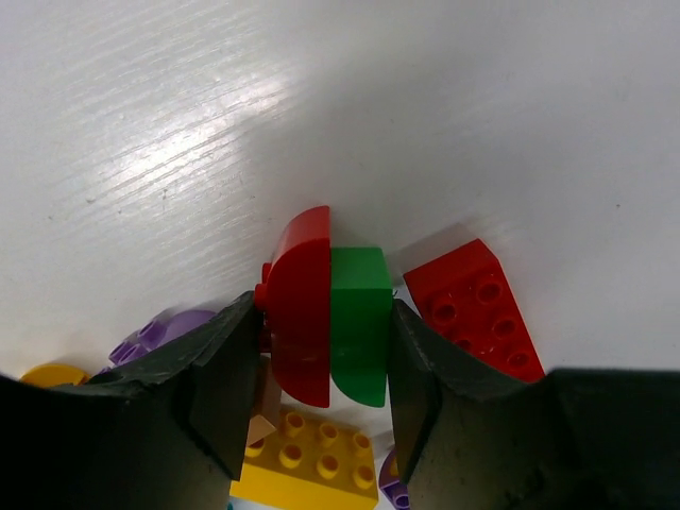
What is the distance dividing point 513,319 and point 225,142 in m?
0.116

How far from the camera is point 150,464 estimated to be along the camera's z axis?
63mm

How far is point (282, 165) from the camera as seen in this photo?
14.2 cm

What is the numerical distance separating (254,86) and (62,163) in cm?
7.1

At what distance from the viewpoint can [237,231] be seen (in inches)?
5.96

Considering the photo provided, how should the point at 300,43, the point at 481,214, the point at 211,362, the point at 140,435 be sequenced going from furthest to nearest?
1. the point at 481,214
2. the point at 300,43
3. the point at 211,362
4. the point at 140,435

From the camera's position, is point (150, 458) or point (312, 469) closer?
point (150, 458)

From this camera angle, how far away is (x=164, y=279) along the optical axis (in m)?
0.158

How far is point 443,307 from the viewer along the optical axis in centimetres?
14.6

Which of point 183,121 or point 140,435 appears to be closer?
point 140,435

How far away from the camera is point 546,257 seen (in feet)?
0.527

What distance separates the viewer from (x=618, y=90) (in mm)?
137

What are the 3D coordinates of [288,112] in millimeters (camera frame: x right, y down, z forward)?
(-17, -48, 136)

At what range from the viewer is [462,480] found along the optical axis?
6.4cm

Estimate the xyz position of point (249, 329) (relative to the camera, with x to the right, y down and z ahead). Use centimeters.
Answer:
(-2.7, 2.1, 12.5)

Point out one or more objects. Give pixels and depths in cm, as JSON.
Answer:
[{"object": "green rounded brick", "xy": [359, 319], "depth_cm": 13.1}, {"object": "yellow brick", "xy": [312, 457], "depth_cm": 16.9}, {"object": "red rounded brick", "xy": [298, 308], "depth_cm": 12.9}]

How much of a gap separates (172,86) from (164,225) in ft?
0.156

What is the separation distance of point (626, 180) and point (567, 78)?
4.5 cm
